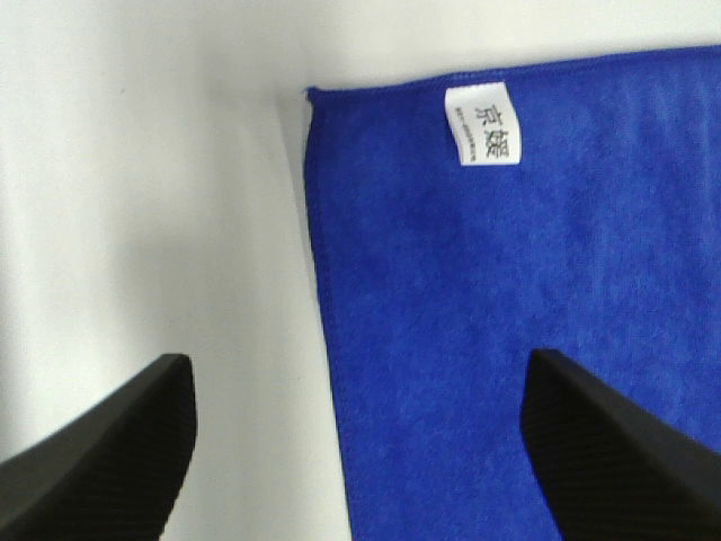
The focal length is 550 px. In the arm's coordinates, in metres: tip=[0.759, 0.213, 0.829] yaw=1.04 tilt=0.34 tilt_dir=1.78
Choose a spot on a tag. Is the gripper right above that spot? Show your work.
Tag: pixel (482, 124)
Where the gripper would land: (288, 293)
Gap right in the picture ≈ 0.072 m
Gap up in the picture ≈ 0.065 m
Picture right, in the arm's axes = (cos(yaw), sin(yaw)) = (cos(1.04), sin(1.04)) = (0.506, 0.862)
Picture up, in the arm's axes = (-sin(yaw), cos(yaw)) = (-0.862, 0.506)
Move = gap right × picture right + gap up × picture up = 0.072 × (0.506, 0.862) + 0.065 × (-0.862, 0.506) = (-0.020, 0.095) m
Goal = tip + move = (0.759, 0.213) + (-0.020, 0.095) = (0.739, 0.308) m
Distance to move = √((-0.020)² + 0.095²) = 0.097 m
Lined up (within 0.02 m)? 0.097 ≥ 0.02, so no
